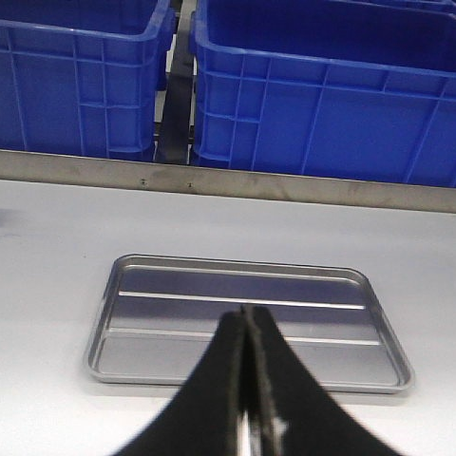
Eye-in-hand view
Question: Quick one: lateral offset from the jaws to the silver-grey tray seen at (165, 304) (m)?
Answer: Best guess: 0.065 m left.

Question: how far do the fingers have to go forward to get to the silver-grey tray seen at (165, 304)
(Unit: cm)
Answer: It's 24.3 cm.

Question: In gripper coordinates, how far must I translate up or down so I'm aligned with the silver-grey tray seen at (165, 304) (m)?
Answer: You'd move 0.135 m down.

